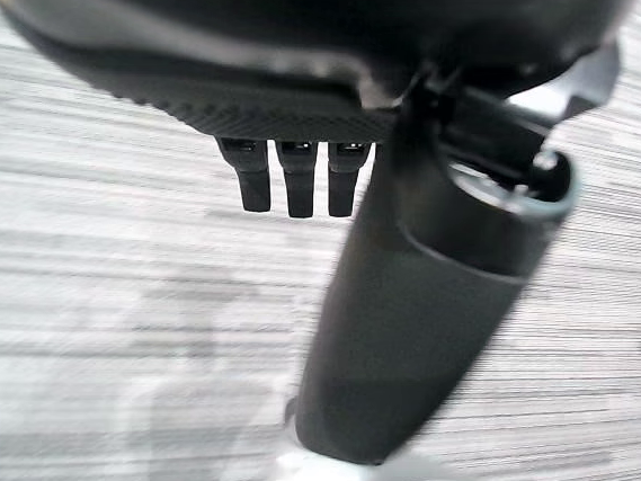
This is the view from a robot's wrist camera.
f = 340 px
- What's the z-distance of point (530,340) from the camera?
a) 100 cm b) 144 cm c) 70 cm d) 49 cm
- c
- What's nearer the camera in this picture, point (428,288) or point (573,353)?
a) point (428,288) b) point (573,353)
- a
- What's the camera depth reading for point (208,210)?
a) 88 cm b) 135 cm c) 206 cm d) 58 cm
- d
